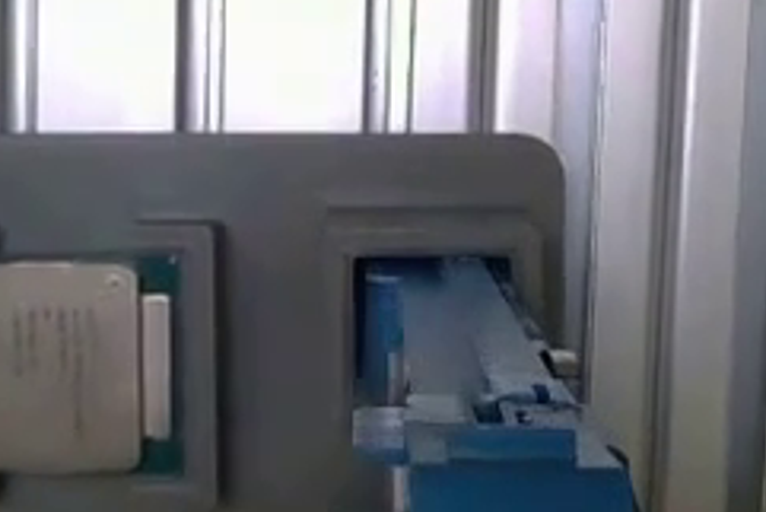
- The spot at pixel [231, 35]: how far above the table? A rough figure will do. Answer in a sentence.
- Relative to the table, the height of the spot at pixel [231, 35] is 0 inches.
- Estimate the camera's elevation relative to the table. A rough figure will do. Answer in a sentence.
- The camera is 10 inches above the table.
